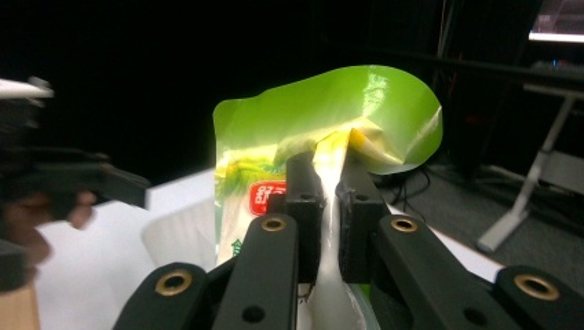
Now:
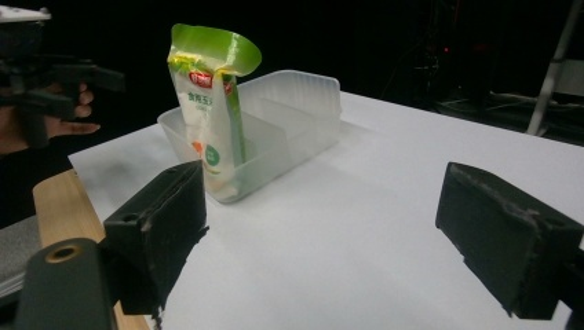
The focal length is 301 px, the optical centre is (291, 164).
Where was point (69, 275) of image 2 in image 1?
on the gripper
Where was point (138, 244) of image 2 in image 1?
on the gripper
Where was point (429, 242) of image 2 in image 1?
out of view
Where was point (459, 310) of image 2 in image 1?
out of view
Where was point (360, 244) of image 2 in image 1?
out of view
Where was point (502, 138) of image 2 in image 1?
hidden
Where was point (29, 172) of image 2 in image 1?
out of view
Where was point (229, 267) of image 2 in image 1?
out of view
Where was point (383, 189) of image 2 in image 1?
out of view
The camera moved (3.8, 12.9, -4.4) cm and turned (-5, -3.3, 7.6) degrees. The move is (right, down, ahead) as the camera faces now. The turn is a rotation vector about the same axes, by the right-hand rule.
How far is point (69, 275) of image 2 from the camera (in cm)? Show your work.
Match in image 1: it moves with the camera, so can't triangulate
Depth by eye ≈ 5.2 cm
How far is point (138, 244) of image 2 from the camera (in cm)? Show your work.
Match in image 1: it moves with the camera, so can't triangulate
Depth by eye ≈ 6.2 cm
